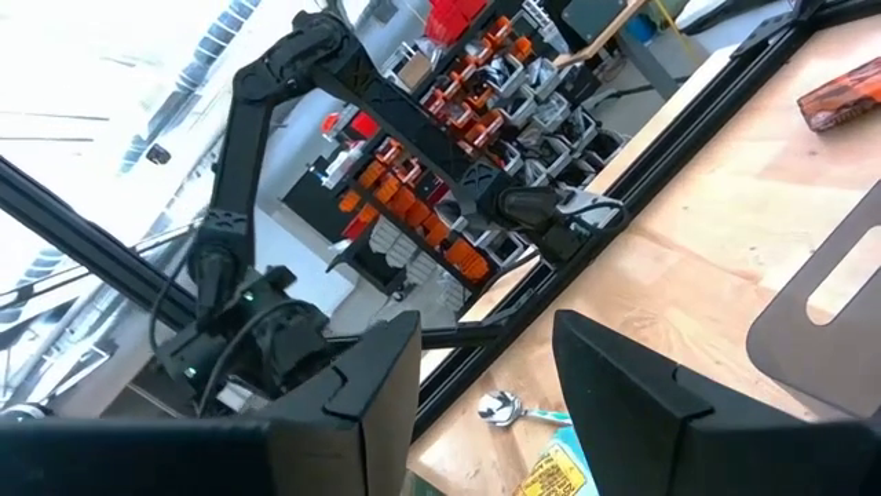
lateral delta fingertips to the spoon at column 500, row 407
Answer in metres. Reply in plain English.
=> 0.048 meters right, approximately.
gripper pushed 0.1 meters where it points... still short of the spoon at column 500, row 407?
=> yes
what's the in-plane offset to the handle at column 545, row 414 from the tool tip's line
Answer in metres. Reply in plain English.
=> The offset is 0.083 meters right and 0.226 meters down.
how far forward must the claw go to be level with the handle at column 545, row 414
Answer in metres. Reply in plain English.
=> About 0.231 meters along the axis.
